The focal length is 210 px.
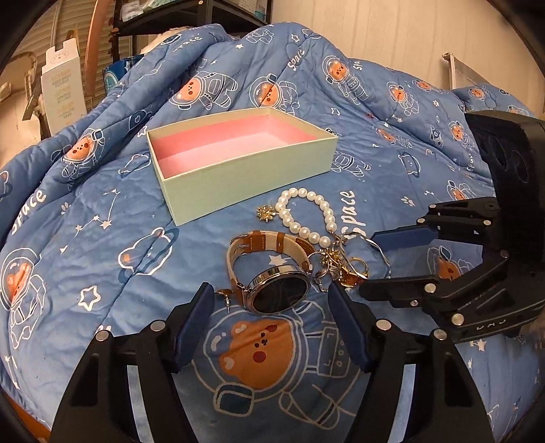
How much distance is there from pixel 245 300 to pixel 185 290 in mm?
44

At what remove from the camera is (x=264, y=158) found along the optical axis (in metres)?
0.182

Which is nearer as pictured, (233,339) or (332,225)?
(233,339)

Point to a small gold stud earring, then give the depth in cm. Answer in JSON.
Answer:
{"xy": [225, 294], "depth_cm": 12.6}

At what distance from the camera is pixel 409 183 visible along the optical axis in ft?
0.866

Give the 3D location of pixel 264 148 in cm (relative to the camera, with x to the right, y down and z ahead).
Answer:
(-1.1, -11.9, 29.0)

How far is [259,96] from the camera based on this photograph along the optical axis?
323mm

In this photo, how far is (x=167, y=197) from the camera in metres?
0.148

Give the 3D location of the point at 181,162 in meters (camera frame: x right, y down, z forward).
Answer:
(-0.120, -0.090, 0.249)

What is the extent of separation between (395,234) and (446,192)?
0.242 meters

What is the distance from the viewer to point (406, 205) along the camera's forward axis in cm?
22.1

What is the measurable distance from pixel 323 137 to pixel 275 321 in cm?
22.0

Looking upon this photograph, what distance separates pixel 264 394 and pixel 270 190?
0.181 m

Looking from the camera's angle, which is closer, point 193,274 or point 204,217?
point 193,274

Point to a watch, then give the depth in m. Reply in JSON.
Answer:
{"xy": [273, 272], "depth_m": 0.111}

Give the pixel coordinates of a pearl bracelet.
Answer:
(307,218)

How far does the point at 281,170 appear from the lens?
205mm

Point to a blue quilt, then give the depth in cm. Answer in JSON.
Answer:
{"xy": [101, 259], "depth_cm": 12.7}

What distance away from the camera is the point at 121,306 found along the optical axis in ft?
0.348

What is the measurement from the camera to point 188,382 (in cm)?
8.2

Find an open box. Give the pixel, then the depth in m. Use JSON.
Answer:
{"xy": [245, 171], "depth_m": 0.178}

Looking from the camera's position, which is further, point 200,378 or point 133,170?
point 133,170
